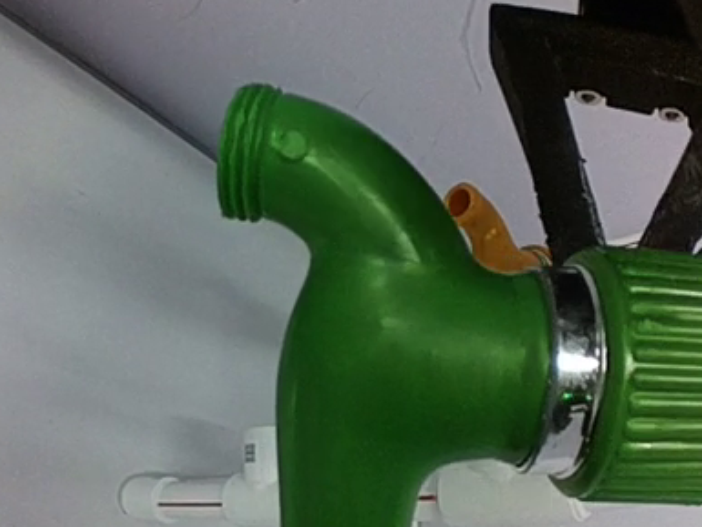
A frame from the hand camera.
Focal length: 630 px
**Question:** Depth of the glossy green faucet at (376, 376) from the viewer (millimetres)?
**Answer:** 77 mm

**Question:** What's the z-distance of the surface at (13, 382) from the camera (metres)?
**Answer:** 0.376 m

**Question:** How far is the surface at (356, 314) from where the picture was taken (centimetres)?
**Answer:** 7.8 cm

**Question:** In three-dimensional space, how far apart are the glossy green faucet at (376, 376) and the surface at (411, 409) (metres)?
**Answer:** 0.006 m

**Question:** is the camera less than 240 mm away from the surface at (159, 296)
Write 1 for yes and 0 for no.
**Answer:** 0

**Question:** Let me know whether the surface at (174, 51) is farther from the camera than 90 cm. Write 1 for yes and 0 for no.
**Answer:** 0

